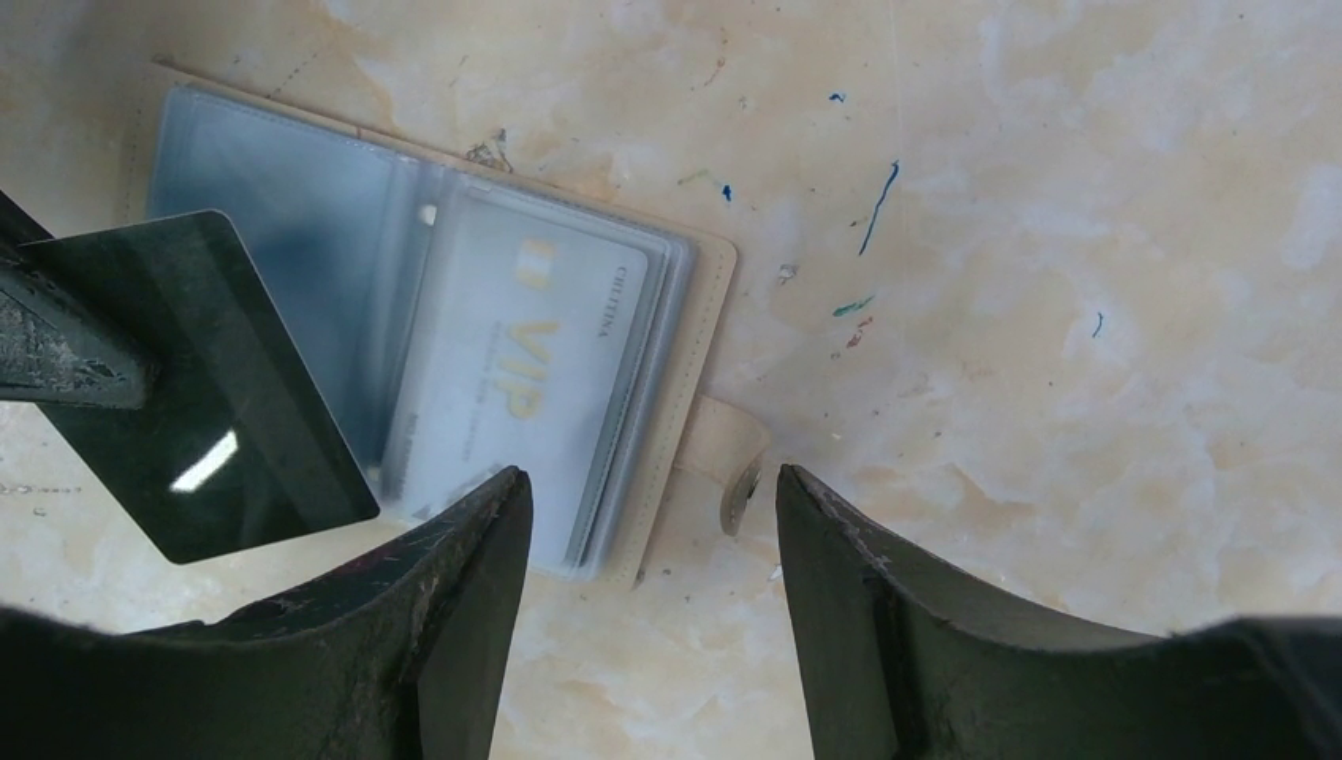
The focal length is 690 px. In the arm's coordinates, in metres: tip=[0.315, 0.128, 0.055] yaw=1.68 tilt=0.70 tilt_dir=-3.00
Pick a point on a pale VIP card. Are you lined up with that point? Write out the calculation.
Pale VIP card: pixel (534, 285)
Going straight down, the gripper lands at: (658, 436)
Error right in the picture ≈ -0.031 m
Error up in the picture ≈ 0.041 m
Picture right, in the arm's axes = (cos(yaw), sin(yaw)) = (cos(1.68), sin(1.68)) = (-0.109, 0.994)
Picture up, in the arm's axes = (-sin(yaw), cos(yaw)) = (-0.994, -0.109)
Move = error right · picture right + error up · picture up = -0.031 · (-0.109, 0.994) + 0.041 · (-0.994, -0.109) = (-0.037, -0.035) m
New position = tip + move = (0.315, 0.128) + (-0.037, -0.035) = (0.278, 0.093) m
Distance to move = √((-0.037)² + (-0.035)²) = 0.051 m
Lined up (within 0.02 m)? 0.051 ≥ 0.02, so no
